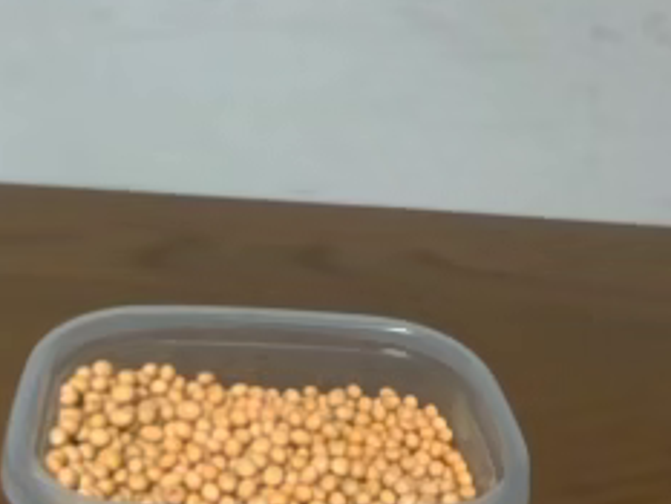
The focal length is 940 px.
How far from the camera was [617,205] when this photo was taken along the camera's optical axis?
2.181 ft

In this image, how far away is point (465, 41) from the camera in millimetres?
600

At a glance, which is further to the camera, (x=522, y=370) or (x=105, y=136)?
(x=105, y=136)

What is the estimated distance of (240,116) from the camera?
1.971 feet

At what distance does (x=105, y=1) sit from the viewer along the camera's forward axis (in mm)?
562

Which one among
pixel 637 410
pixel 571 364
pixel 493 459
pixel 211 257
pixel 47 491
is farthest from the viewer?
pixel 211 257

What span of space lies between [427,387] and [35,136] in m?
0.352

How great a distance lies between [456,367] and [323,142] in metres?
0.310

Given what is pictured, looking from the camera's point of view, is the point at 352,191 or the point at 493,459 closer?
the point at 493,459

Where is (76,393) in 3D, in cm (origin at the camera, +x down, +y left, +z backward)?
(4.7, 8.6, -30.9)

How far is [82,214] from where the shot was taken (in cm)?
57.4

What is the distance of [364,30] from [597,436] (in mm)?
292

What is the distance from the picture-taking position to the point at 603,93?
0.627 metres

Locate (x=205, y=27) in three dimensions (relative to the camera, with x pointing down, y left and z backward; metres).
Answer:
(-0.133, 0.077, -0.575)

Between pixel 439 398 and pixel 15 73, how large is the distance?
0.365 metres

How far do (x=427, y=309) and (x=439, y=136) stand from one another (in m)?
0.151

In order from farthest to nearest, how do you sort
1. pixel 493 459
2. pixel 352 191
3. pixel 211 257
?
pixel 352 191 → pixel 211 257 → pixel 493 459

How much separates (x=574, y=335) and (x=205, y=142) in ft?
0.854

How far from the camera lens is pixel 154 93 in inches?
23.14

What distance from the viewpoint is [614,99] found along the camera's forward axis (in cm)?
62.9

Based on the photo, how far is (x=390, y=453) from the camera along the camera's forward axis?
31.8 cm

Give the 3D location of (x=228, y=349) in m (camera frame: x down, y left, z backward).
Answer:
(0.036, 0.039, -0.341)

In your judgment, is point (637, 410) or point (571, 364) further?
point (571, 364)
